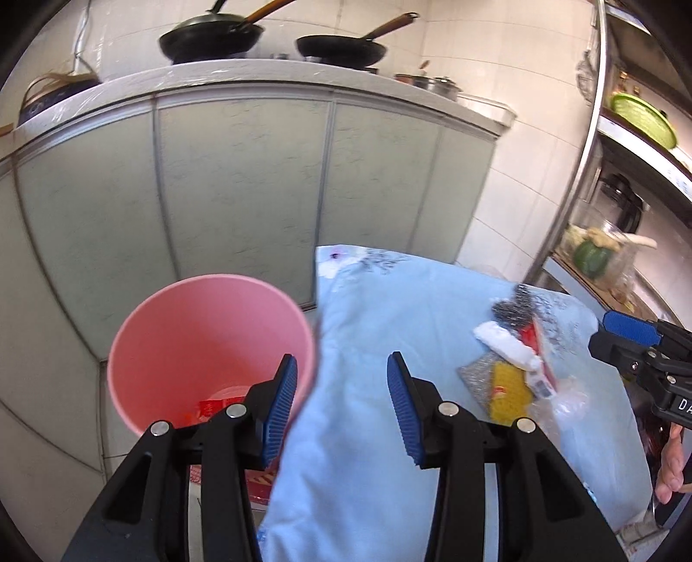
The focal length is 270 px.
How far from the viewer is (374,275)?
0.36 m

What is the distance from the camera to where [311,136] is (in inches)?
21.34

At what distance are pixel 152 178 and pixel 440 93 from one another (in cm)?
91.3

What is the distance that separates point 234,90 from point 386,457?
0.63 m

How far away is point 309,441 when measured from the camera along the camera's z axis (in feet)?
0.61

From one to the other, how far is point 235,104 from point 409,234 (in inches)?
28.66

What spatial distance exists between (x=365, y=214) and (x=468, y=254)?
26.33 inches

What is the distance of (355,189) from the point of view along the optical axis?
70.3cm

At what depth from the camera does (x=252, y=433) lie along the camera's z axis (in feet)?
0.23

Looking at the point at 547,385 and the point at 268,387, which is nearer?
the point at 268,387

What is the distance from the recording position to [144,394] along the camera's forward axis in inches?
8.51

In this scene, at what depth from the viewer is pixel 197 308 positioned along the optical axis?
1.029 feet

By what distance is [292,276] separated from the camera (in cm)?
79.2

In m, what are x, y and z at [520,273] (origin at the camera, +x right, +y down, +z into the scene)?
(0.748, -0.088, 0.958)

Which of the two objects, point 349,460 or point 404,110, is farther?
point 404,110

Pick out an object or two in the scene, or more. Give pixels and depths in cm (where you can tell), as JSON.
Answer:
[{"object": "dark scrubber", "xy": [514, 311], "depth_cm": 30.5}, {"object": "red-and-white packet", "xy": [536, 346], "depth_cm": 25.2}, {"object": "white crumpled wrapper", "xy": [506, 341], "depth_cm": 27.0}, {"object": "yellow sponge", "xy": [510, 389], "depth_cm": 22.3}, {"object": "pale green cabinet", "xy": [242, 182], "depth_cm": 53.4}, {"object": "steel shelf rack", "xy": [588, 143]}]

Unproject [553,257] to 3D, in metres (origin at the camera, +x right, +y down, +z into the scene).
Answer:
(0.506, -0.087, 0.497)

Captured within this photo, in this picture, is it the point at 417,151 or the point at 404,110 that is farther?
the point at 417,151
